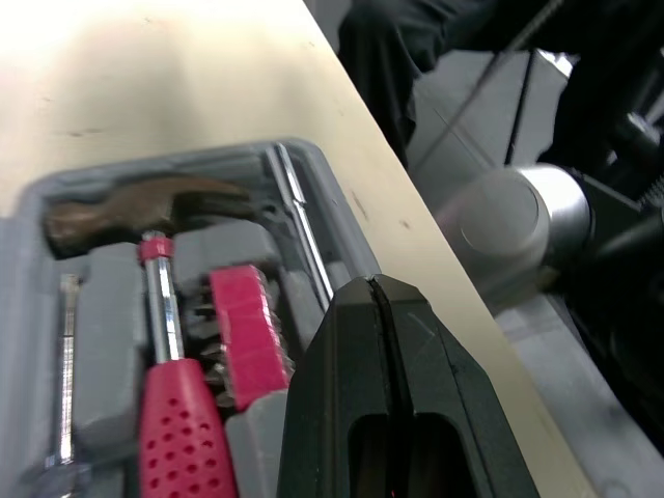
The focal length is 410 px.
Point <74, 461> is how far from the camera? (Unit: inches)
3.9

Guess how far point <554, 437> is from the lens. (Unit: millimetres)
125

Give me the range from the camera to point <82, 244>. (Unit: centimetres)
14.1

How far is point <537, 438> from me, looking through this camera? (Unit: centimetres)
12.4

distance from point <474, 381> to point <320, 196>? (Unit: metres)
0.105

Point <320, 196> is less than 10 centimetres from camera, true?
No

